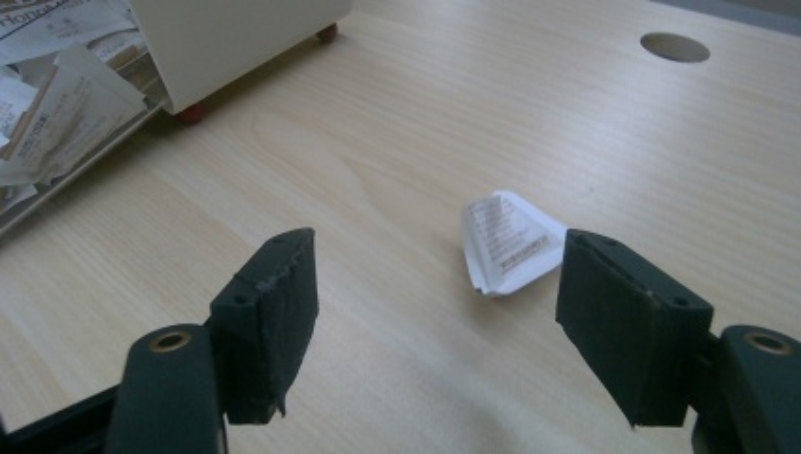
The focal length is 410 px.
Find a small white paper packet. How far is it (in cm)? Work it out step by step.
Location: (512, 237)
Edge pixels: (491, 196), (530, 280)
Apparent size = sqrt((530 - 491)^2 + (280 - 196)^2) = 93 px
Physical size ≈ 3.9 cm
Distance from the camera = focal length * physical size / apparent size = 410 * 3.9 / 93 = 17.2 cm
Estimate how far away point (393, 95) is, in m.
0.262
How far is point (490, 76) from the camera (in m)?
0.279
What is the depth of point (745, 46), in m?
0.317
